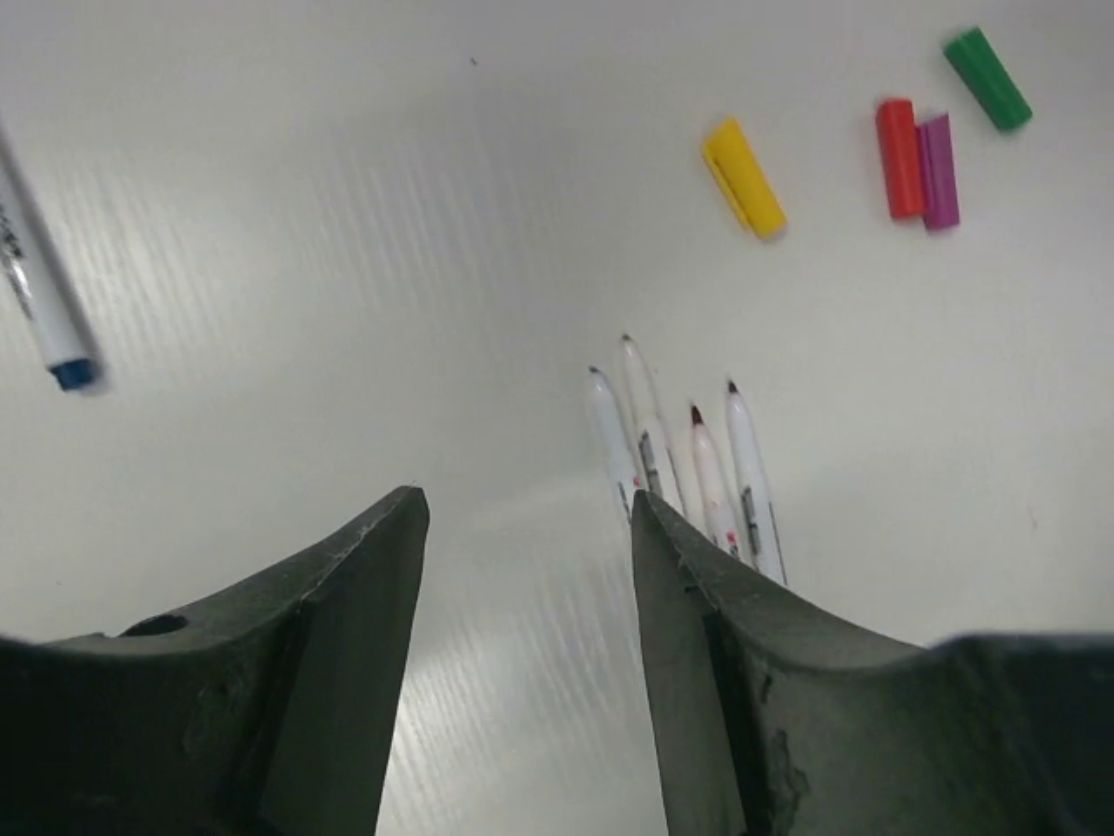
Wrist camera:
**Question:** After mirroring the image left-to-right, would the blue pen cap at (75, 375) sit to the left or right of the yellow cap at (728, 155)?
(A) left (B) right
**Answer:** B

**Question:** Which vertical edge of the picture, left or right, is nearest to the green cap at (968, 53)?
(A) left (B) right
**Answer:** B

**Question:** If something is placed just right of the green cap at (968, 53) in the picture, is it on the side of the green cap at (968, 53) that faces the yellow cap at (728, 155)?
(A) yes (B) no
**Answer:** B

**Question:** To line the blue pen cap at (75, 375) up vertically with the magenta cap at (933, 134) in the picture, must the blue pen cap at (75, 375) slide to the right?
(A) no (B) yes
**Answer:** B

